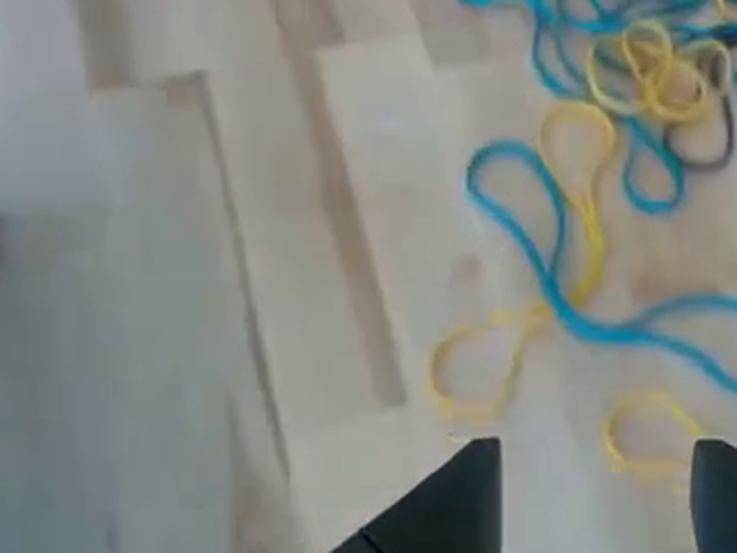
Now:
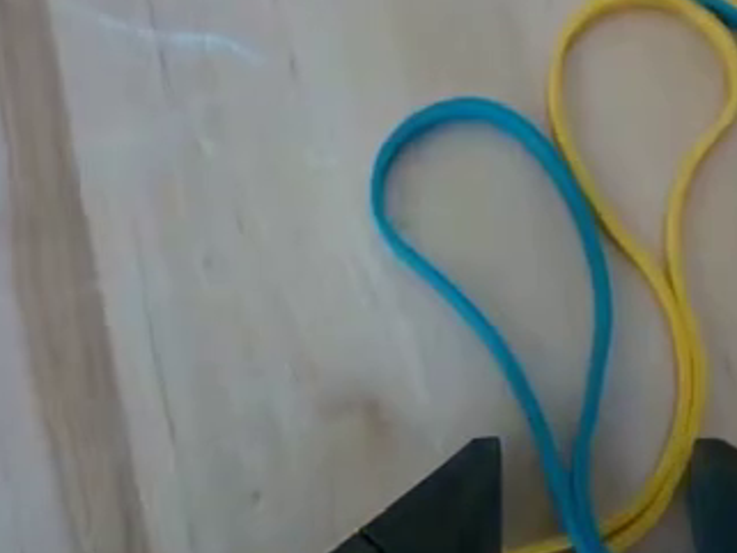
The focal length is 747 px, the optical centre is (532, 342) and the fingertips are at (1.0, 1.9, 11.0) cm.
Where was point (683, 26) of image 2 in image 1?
[590, 117]
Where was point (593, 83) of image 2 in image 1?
[555, 139]
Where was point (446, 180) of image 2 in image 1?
[496, 173]
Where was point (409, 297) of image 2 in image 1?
[483, 219]
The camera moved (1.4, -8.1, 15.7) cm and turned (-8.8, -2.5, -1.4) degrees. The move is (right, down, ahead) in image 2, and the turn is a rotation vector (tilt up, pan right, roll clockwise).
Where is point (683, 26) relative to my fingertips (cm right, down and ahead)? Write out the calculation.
In image 1: (590, 117)
Lens distortion: small
Corrected for the turn = (590, 117) rotated by (8.8, 2.5, 1.4) degrees = (635, -15)
Disparity in x = 635 - 683 = -48 px
Pixels from centre = 635 - 532 = 103 px
Depth = (focal length * move right - pixels from centre * move ahead) / disparity = (747 * 1.4 - 103 * 15.7) / (-48) = (1045.8 - 1617.1) / (-48) = -571.3 / (-48) = 11.9 cm
Right of the camera = (x - centre x) * depth / focal length = (683 - 532) * 11.9 / 747 = 2.4 cm
Down from the camera = (y - centre y) * depth / focal length = (26 - 342) * 11.9 / 747 = -5.0 cm
Offset = (right, down, depth) - fingertips = (2.4, -5.0, 11.9) - (1.0, 1.9, 11.0) = (1.4, -6.9, 0.9) cm
Between the fingers? no
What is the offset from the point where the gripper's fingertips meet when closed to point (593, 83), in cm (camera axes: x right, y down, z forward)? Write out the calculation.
In image 1: (555, 139)
Lens distortion: small
Corrected for the turn = (555, 139) rotated by (8.8, 2.5, 1.4) degrees = (597, 10)
Disparity in y = 10 - 83 = -73 px
Pixels from centre = 10 - 342 = -332 px
Depth = (focal length * move down - pixels from centre * move ahead) / disparity = (747 * (-8.1) - (-332) * 15.7) / (-73) = (-6050.7 - (-5212.4)) / (-73) = -838.3 / (-73) = 11.5 cm
Right of the camera = (x - centre x) * depth / focal length = (593 - 532) * 11.5 / 747 = 0.9 cm
Down from the camera = (y - centre y) * depth / focal length = (83 - 342) * 11.5 / 747 = -4.0 cm
Offset = (right, down, depth) - fingertips = (0.9, -4.0, 11.5) - (1.0, 1.9, 11.0) = (-0.1, -5.9, 0.5) cm
Between the fingers? no
